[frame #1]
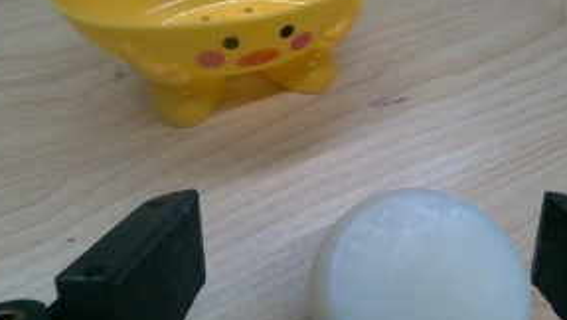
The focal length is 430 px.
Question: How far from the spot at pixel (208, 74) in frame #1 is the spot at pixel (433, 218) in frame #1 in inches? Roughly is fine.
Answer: 4 in

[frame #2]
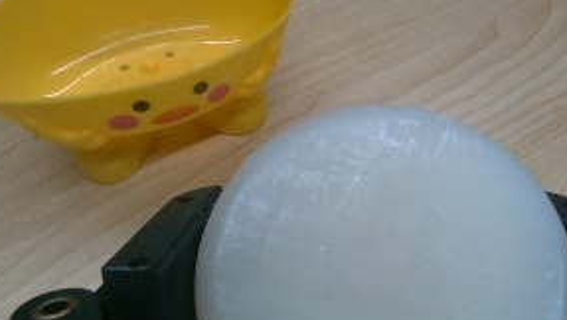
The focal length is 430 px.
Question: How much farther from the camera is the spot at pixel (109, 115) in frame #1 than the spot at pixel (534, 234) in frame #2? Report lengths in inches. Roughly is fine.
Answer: 5 in

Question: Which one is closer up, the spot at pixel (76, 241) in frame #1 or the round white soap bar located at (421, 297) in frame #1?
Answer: the round white soap bar located at (421, 297) in frame #1

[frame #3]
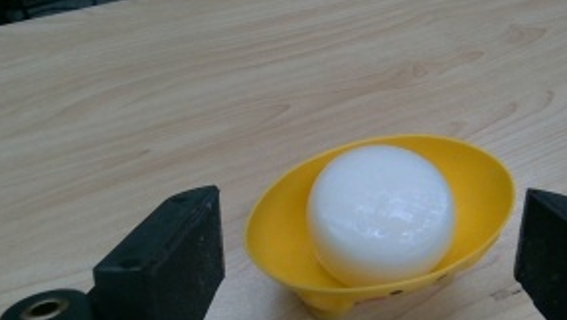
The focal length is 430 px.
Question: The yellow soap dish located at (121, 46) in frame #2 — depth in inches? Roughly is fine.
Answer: 8 in

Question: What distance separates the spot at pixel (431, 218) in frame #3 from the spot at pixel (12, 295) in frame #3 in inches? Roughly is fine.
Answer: 8 in

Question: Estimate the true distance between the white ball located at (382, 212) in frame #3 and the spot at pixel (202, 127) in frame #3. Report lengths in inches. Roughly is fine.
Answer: 6 in

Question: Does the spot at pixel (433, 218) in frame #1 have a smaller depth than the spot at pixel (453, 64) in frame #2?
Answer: yes

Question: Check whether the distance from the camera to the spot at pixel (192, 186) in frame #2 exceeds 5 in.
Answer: yes

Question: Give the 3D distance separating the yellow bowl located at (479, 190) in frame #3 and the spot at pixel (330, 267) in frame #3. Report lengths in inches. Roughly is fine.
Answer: 3 in

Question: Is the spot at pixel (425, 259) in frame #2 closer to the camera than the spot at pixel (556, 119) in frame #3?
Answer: yes

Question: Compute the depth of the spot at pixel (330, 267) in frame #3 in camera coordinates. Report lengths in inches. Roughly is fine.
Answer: 7 in

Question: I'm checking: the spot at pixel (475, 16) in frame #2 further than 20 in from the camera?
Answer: no

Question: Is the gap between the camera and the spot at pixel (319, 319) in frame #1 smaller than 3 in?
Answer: no

